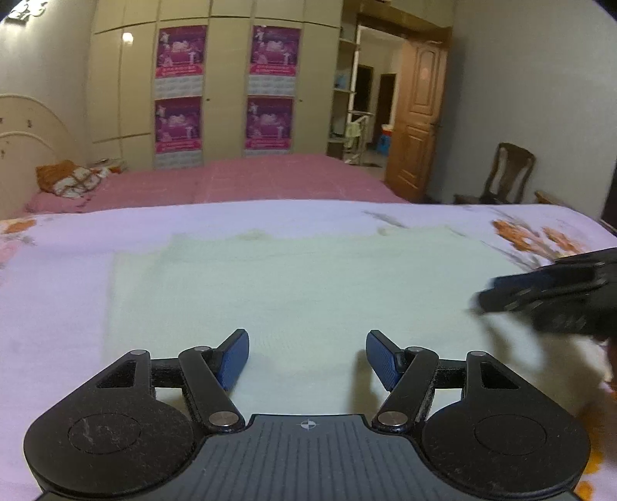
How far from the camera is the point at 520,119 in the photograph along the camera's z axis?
179.0 centimetres

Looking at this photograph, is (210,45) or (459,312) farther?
(210,45)

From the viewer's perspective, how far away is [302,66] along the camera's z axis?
79.70 inches

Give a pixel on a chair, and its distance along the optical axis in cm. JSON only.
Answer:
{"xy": [501, 177], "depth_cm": 210.6}

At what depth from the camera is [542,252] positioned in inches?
14.62

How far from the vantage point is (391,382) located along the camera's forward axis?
0.10 meters

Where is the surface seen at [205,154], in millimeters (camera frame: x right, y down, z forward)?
(-893, -949, 2177)

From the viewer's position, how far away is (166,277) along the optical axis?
0.22 m

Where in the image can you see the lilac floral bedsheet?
(58, 293)

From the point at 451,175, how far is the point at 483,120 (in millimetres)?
737

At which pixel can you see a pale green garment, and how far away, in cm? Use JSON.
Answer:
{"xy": [301, 285], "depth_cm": 23.1}

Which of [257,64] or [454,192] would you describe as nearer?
[257,64]

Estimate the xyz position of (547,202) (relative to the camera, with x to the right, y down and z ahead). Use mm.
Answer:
(1532, -430, 1392)

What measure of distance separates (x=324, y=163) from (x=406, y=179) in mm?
1793

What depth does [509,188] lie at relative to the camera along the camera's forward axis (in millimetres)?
2044

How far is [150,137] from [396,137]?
9.259ft

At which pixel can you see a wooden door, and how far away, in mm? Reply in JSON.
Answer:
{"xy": [415, 123], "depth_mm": 2883}

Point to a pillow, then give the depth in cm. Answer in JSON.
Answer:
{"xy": [69, 181], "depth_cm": 114.9}

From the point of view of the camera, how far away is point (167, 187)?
1.37 m

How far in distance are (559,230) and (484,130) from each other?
7.927 feet

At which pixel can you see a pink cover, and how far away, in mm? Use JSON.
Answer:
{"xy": [247, 181], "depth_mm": 1338}

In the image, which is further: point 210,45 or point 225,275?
point 210,45

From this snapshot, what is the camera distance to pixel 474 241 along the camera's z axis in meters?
0.35
